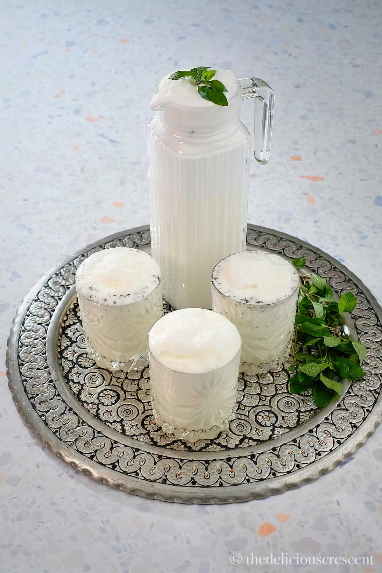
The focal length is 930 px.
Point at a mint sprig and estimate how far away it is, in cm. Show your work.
Pixel: (322, 341)
Opposite edges: (303, 257), (328, 403)
Apparent span = sqrt((328 - 303)^2 + (403 - 257)^2) = 148 px
True span ≈ 13.9 cm
Depth = focal length * true span / apparent span = 930 * 13.9 / 148 = 87.3 cm
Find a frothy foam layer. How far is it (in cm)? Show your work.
Pixel: (194, 340)
Opposite edges: (148, 340), (240, 341)
Apparent span = sqrt((240 - 148)^2 + (341 - 340)^2) = 92 px
True span ≈ 7.7 cm
Depth = focal length * true span / apparent span = 930 * 7.7 / 92 = 77.8 cm
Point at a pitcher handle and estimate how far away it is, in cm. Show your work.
Pixel: (260, 115)
Opposite edges: (256, 77), (265, 163)
Apparent span = sqrt((265 - 256)^2 + (163 - 77)^2) = 86 px
True span ≈ 8.4 cm
Depth = focal length * true span / apparent span = 930 * 8.4 / 86 = 90.8 cm
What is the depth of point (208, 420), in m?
0.803
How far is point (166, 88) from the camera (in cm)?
82.1
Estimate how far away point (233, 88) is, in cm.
82.4
